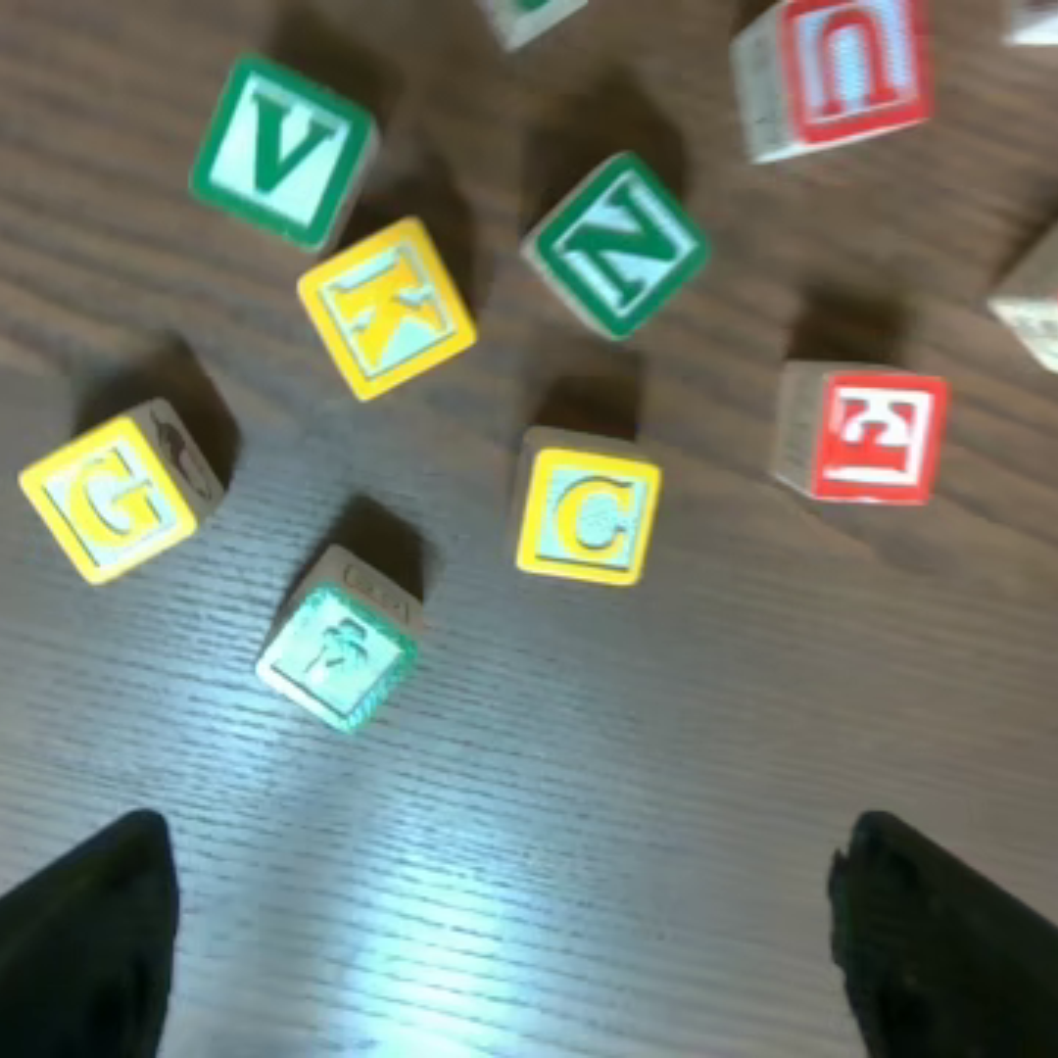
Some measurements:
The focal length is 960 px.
Is the green block at (x=289, y=148) small enough across to fit a 2.1 cm opening? (yes/no)

No

Quick one: depth of the green block at (x=289, y=148)? Use centimeters.

About 19.8 cm

